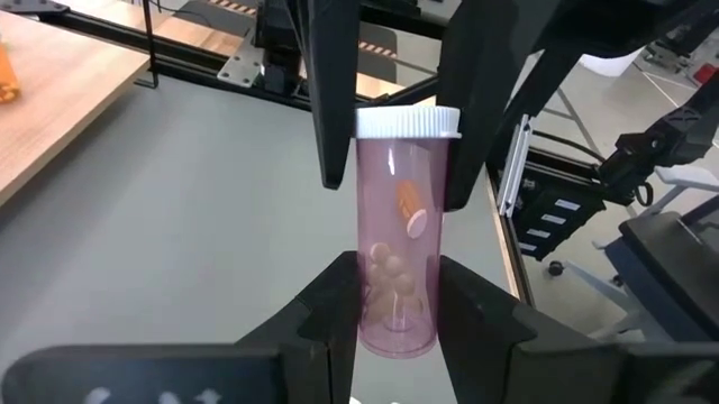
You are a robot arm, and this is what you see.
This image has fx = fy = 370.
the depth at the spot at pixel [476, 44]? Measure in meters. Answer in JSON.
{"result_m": 0.091}
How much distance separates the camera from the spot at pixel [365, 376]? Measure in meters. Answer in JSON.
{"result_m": 0.335}
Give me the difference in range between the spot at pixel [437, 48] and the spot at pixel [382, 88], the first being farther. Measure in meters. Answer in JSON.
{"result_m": 2.301}
